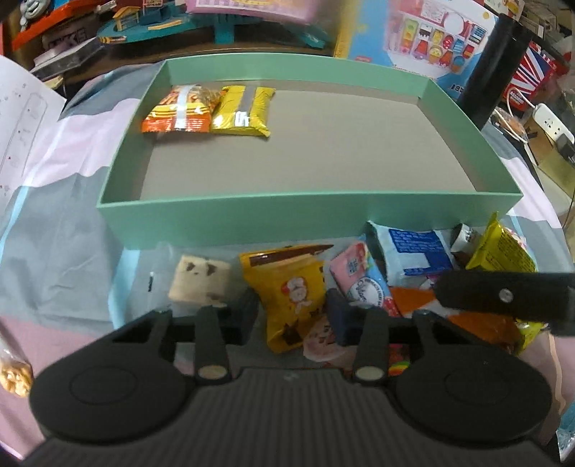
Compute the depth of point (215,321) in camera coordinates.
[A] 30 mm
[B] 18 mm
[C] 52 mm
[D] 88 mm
D
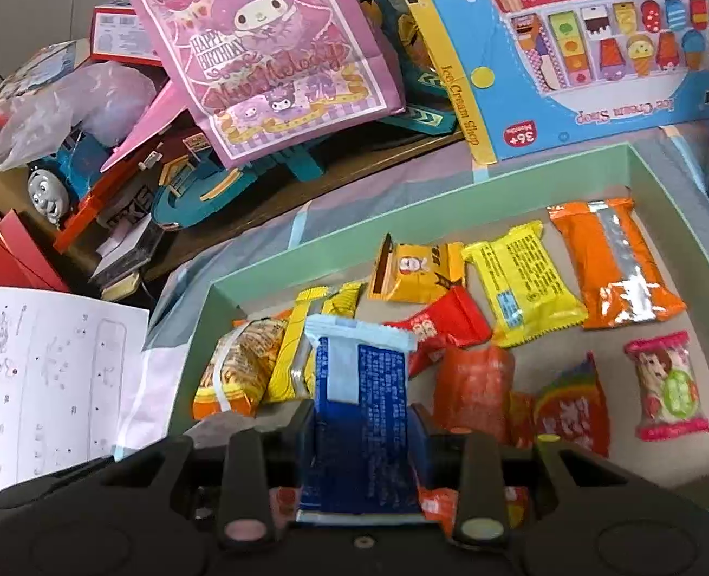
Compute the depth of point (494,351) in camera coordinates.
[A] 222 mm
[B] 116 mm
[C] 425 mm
A
